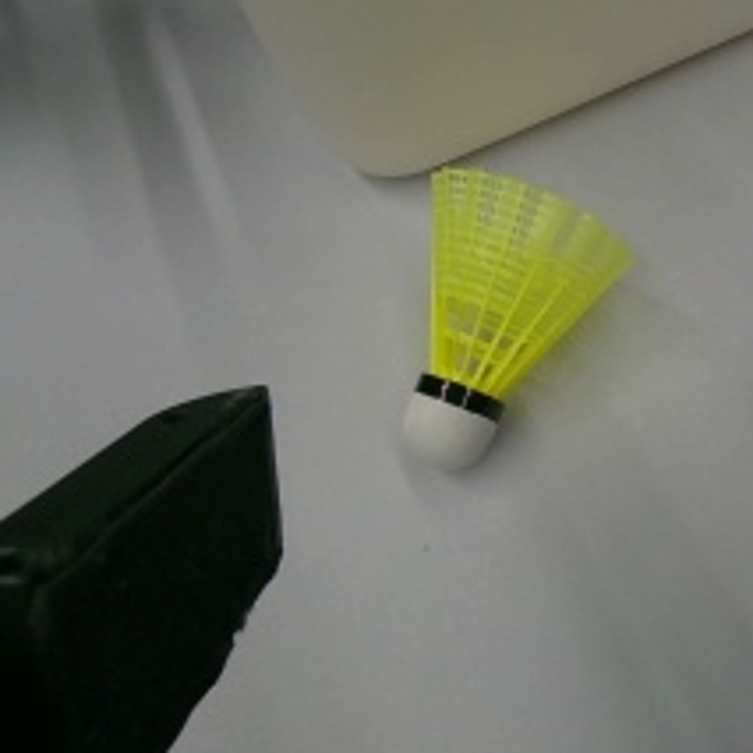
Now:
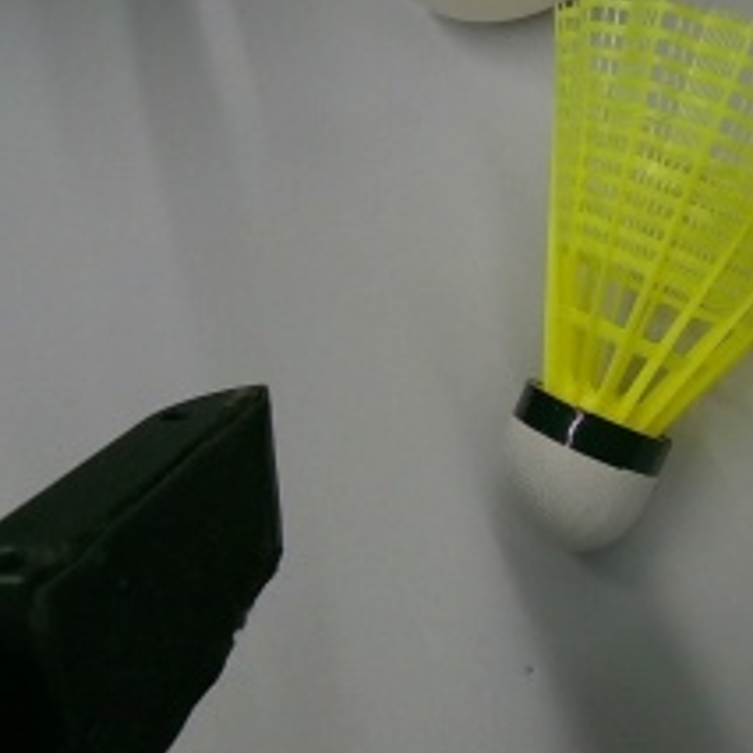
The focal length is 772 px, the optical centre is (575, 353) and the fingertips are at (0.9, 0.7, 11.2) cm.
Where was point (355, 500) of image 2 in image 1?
[312, 461]
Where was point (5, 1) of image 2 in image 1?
[47, 161]
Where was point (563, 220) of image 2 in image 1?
[438, 282]
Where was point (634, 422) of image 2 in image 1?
[482, 387]
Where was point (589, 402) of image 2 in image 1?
[455, 377]
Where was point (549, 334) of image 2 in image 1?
[432, 343]
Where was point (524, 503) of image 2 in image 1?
[421, 439]
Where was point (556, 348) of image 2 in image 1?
[437, 349]
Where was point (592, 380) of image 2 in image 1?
[456, 365]
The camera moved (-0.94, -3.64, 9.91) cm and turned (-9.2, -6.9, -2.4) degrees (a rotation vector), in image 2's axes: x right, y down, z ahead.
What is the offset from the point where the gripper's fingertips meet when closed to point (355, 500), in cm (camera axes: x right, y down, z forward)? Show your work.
In image 1: (312, 461)
Lens distortion: small
Corrected for the turn = (312, 461) rotated by (9.2, 6.9, 2.4) degrees = (412, 326)
Disparity in y = 326 - 500 = -174 px
Pixels from centre = 326 - 353 = -27 px
Depth = (focal length * move down - pixels from centre * move ahead) / disparity = (772 * (-3.64) - (-27) * 9.91) / (-174) = (-2810.08 - (-267.57)) / (-174) = -2542.51 / (-174) = 14.6 cm
Right of the camera = (x - centre x) * depth / focal length = (355 - 575) * 14.6 / 772 = -4.2 cm
Down from the camera = (y - centre y) * depth / focal length = (500 - 353) * 14.6 / 772 = 2.8 cm
From the fingertips = (right, down, depth) - fingertips = (-4.2, 2.8, 14.6) - (0.9, 0.7, 11.2) = (-5.1, 2.1, 3.4) cm
Would closing now pinch that exact spot? no
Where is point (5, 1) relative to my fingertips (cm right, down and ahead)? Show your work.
In image 1: (47, 161)
Lens distortion: small
Corrected for the turn = (47, 161) rotated by (9.2, 6.9, 2.4) degrees = (160, 22)
Disparity in x = 160 - 5 = 155 px
Pixels from centre = 160 - 575 = -415 px
Depth = (focal length * move right - pixels from centre * move ahead) / disparity = (772 * (-0.94) - (-415) * 9.91) / 155 = (-725.68 - (-4112.65)) / 155 = 3386.97 / 155 = 21.9 cm
Right of the camera ~ -16.4 cm
Down from the camera ~ -10.1 cm
From the fingertips = (right, down, depth) - fingertips = (-16.4, -10.1, 21.9) - (0.9, 0.7, 11.2) = (-17.3, -10.8, 10.7) cm
Would closing now pinch that exact spot? no
